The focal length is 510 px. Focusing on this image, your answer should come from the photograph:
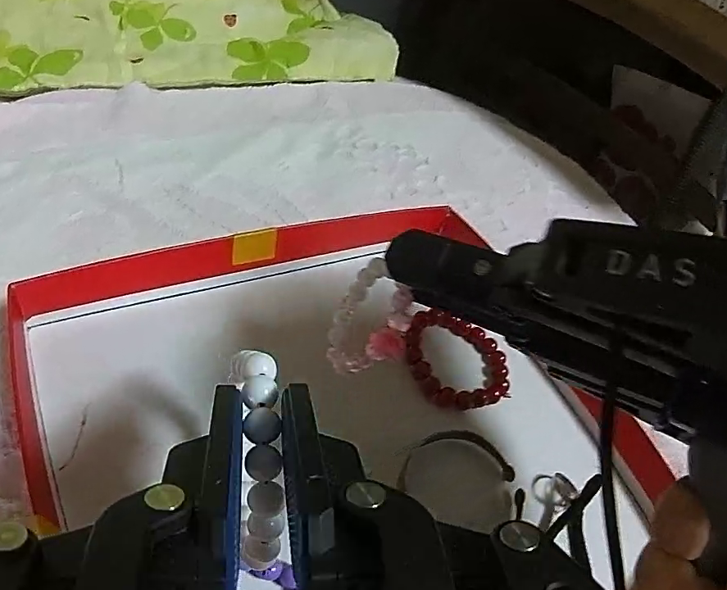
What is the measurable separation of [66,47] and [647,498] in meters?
0.623

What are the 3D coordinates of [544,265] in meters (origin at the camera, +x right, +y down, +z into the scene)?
(0.043, -0.006, 0.114)

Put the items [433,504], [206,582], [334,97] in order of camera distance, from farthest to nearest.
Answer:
[334,97] > [433,504] > [206,582]

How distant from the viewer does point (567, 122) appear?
2.520 feet

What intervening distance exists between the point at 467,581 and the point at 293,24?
669mm

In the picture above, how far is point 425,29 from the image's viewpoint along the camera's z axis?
955 millimetres

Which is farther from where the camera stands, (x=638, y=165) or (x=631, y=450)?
(x=638, y=165)

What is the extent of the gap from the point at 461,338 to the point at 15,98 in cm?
44.2

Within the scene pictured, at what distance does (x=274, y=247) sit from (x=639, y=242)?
199 mm

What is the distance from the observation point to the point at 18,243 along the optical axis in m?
0.243

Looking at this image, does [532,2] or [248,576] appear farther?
[532,2]

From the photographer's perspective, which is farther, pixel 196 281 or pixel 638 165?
pixel 638 165

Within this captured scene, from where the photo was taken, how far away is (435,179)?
41.9cm

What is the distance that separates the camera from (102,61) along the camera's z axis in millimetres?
418

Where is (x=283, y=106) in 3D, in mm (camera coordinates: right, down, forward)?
(-73, -181, 456)

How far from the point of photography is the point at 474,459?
221mm

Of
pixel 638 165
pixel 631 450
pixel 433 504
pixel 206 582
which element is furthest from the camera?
pixel 638 165

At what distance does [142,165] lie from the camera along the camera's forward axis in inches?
12.86

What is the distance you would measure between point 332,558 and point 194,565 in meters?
0.022

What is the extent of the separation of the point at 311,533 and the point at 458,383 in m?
0.186

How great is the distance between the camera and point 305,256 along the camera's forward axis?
278mm

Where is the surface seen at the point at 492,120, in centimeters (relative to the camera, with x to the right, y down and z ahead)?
(16.8, -21.1, 58.5)

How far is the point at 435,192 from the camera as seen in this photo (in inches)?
15.79
